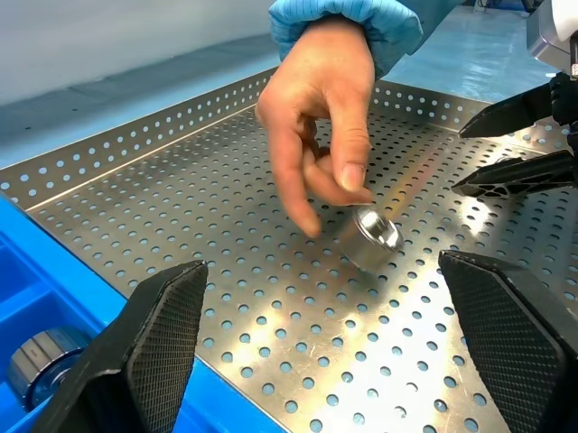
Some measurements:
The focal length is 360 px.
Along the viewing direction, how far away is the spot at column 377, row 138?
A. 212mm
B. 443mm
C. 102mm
B
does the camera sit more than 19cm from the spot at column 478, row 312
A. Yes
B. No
B
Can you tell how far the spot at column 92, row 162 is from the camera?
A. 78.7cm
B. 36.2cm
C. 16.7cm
B
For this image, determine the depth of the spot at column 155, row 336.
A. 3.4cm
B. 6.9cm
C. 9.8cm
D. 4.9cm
B
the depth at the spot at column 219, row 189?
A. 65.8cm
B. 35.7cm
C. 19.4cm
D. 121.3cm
B
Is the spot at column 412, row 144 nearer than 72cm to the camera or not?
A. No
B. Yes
B
